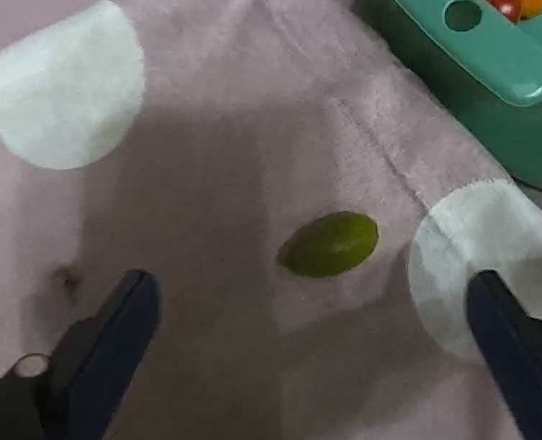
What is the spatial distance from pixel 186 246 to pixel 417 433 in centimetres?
10.2

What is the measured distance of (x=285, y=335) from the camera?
0.14 metres

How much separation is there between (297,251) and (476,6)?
9.9cm

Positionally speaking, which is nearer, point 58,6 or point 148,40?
point 148,40

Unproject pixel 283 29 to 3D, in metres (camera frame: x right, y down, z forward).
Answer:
(0.004, -0.077, 0.168)

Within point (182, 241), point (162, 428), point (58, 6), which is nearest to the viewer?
point (162, 428)

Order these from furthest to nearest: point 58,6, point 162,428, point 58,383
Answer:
point 58,6, point 162,428, point 58,383

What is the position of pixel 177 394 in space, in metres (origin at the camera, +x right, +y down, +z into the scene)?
(-0.031, 0.057, 0.133)

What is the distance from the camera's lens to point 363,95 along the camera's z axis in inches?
6.16

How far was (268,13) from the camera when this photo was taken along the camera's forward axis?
0.17 m

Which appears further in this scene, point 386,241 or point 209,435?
point 386,241

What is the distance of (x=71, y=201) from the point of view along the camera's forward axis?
0.15 meters

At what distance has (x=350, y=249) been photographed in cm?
14.6

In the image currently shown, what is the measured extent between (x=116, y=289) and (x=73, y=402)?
37mm

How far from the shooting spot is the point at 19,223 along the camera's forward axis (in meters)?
0.15

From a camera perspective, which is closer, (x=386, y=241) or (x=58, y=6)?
(x=386, y=241)

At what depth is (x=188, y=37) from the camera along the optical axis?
17.1 cm

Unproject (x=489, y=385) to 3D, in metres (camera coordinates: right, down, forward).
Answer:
(0.076, 0.063, 0.138)

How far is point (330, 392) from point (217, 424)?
0.04 m

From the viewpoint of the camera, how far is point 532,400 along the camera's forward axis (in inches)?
2.76

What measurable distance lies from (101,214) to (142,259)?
0.02m

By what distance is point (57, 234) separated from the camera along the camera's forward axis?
0.489ft

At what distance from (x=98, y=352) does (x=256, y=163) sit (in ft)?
0.32
